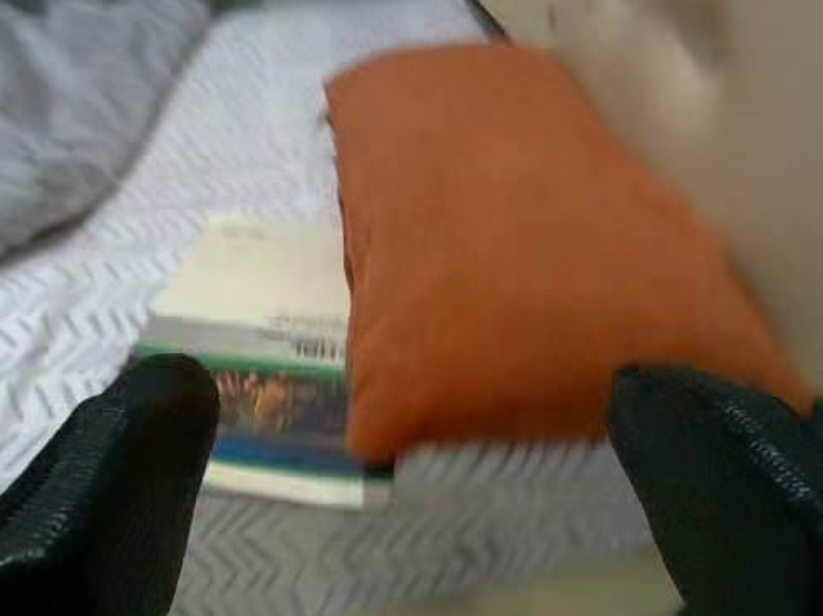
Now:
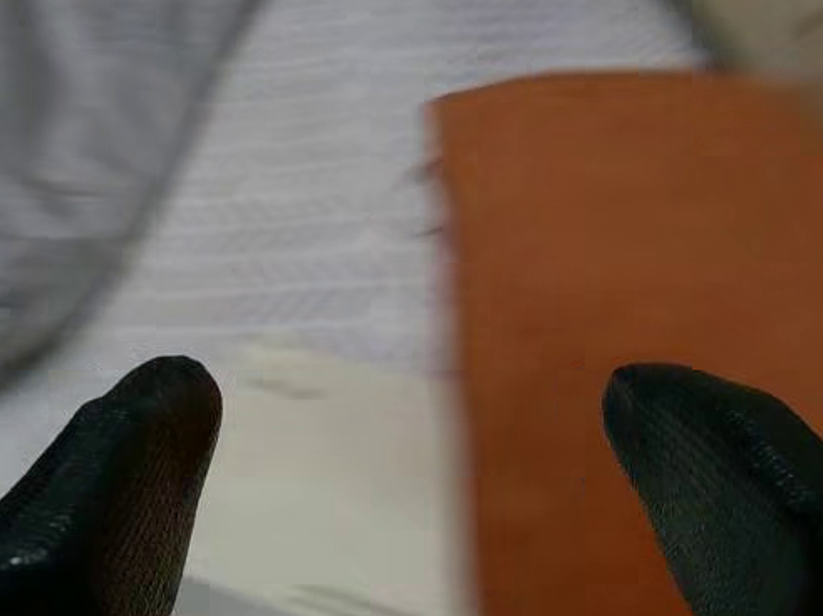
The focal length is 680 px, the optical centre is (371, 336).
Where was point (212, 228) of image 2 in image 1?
[177, 166]
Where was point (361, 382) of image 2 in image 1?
[287, 230]
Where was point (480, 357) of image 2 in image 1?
[355, 168]
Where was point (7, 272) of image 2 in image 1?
[40, 176]
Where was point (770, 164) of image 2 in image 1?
[518, 80]
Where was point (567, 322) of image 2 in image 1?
[401, 140]
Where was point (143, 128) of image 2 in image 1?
[121, 112]
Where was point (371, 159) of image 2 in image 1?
[287, 127]
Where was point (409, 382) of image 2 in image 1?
[319, 228]
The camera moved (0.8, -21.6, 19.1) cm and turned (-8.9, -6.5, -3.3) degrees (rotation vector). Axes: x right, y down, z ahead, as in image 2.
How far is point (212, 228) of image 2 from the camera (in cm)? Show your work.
In image 1: (177, 166)
Lens distortion: small
Without the rotation = (177, 166) rotated by (8.9, 6.5, 3.3) degrees = (264, 45)
Parallax in y = 45 - 228 = -183 px
Pixels from centre = 45 - 336 = -291 px
Depth = (focal length · move down - pixels from centre · move ahead) / parallax = (680 · (-21.6) - (-291) · 19.1) / (-183) = (-14688 - (-5558.1)) / (-183) = -9129.9 / (-183) = 49.9 cm
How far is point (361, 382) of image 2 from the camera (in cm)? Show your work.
In image 1: (287, 230)
Lens distortion: small
Without the rotation = (287, 230) rotated by (8.9, 6.5, 3.3) degrees = (373, 117)
Parallax in y = 117 - 382 = -265 px
Pixels from centre = 117 - 336 = -219 px
Depth = (focal length · move down - pixels from centre · move ahead) / parallax = (680 · (-21.6) - (-219) · 19.1) / (-265) = (-14688 - (-4182.9)) / (-265) = -10505.1 / (-265) = 39.6 cm
